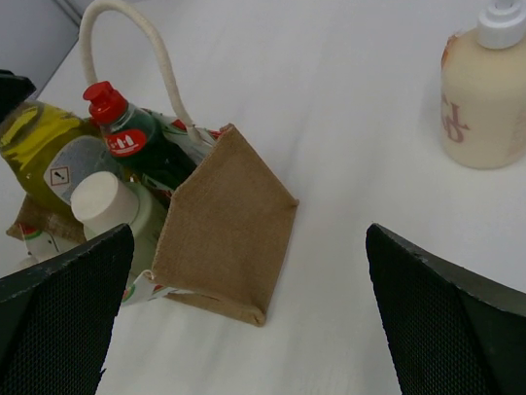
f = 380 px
Left/right offset of the yellow bottle at 51,149 with respect to the end effector? Report lengths in cm. Digits only. Use signs: + is right. Answer: -17.5
I need to know whether the cream bottle at 498,66 is less than 60 centimeters from the hand's fingertips. Answer: Yes.
Determine how far the end effector tips are from the red cap. Report lengths in cm. Digits only. Answer: 21.8
